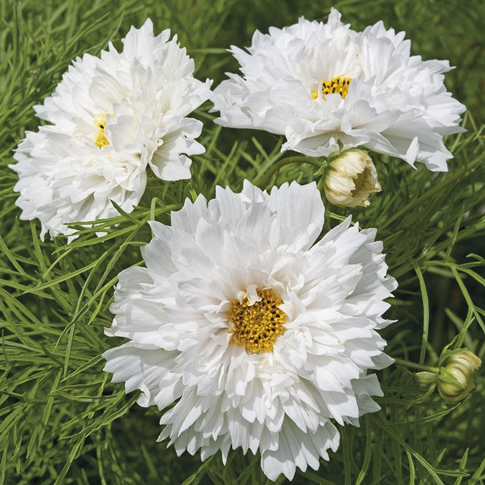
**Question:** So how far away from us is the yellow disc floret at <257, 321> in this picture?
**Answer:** Approximately 233 mm

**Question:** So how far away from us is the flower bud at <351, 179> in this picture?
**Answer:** Approximately 225 mm

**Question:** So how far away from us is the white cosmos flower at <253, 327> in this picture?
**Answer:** Approximately 232 mm

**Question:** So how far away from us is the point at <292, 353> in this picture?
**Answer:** Approximately 223 mm

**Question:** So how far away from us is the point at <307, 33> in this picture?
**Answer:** Approximately 262 mm

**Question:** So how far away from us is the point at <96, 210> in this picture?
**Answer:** Approximately 243 mm

